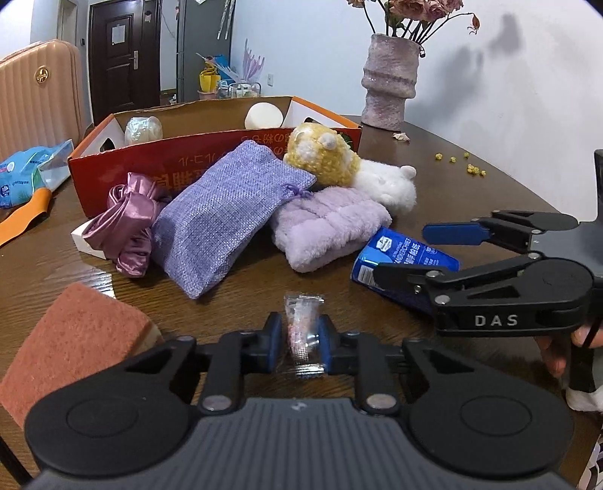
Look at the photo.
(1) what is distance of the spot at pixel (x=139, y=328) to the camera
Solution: 12.4 centimeters or so.
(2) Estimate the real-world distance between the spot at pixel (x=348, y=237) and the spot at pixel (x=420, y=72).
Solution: Roughly 78.8 centimeters.
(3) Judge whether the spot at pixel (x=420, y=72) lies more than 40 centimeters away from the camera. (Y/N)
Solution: Y.
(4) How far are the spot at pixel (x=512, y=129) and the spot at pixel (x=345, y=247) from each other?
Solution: I'd say 63.0 centimeters.
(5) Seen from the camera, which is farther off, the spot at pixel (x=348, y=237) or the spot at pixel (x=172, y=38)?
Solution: The spot at pixel (x=172, y=38) is more distant.
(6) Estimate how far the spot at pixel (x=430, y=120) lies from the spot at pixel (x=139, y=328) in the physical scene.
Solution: approx 87.1 centimeters
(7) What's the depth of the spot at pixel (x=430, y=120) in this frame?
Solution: It's 71.5 centimeters away.
